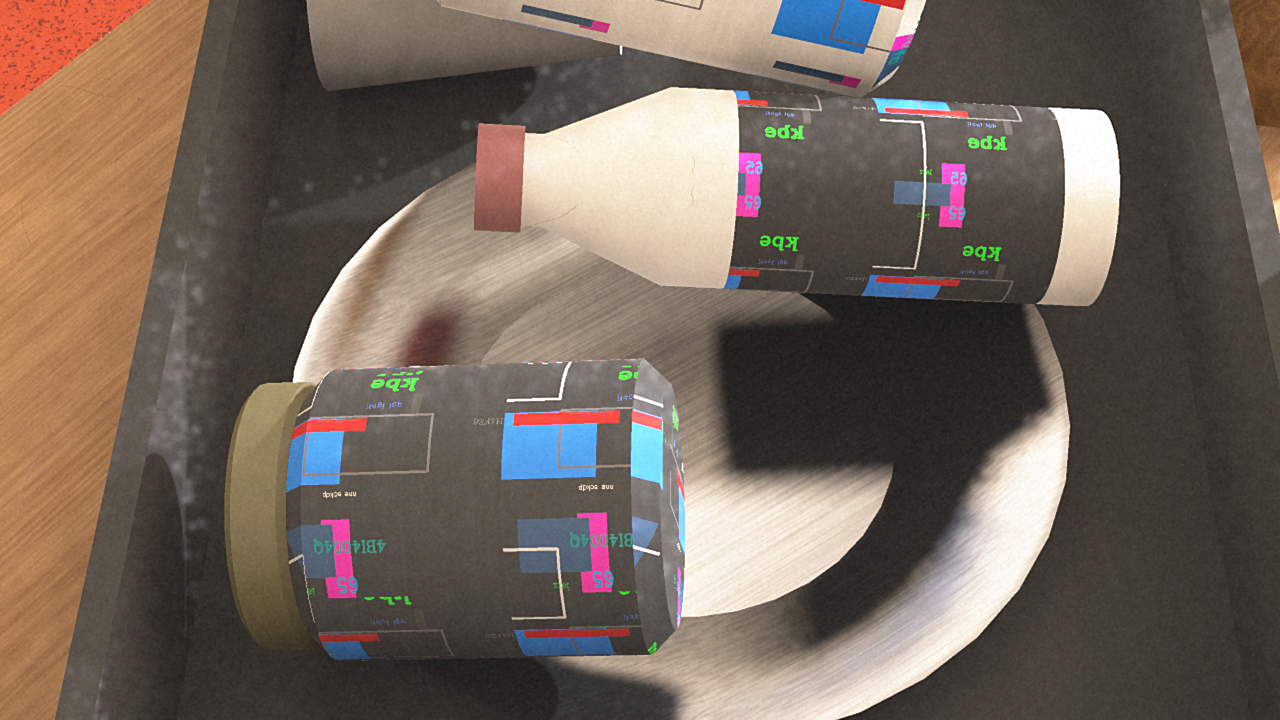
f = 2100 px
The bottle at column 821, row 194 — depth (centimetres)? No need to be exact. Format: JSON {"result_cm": 57}
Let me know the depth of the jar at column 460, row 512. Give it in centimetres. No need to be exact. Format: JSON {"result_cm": 49}
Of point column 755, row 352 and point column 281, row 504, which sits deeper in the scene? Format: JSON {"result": "point column 755, row 352"}
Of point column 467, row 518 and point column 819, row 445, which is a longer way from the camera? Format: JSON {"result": "point column 819, row 445"}
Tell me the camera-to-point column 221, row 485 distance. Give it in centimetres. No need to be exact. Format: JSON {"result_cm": 60}
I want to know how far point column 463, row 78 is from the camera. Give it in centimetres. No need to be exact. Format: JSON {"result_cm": 70}
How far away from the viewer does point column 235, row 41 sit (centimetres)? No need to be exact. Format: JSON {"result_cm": 62}
